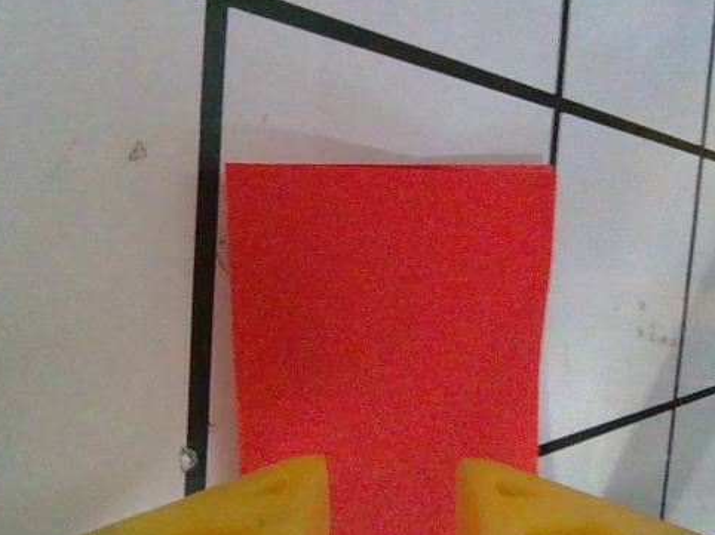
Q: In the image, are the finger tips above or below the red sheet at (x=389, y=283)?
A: below
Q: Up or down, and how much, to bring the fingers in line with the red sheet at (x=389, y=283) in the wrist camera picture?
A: up 0.4 inches
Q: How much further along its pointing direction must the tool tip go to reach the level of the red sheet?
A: 1.9 inches
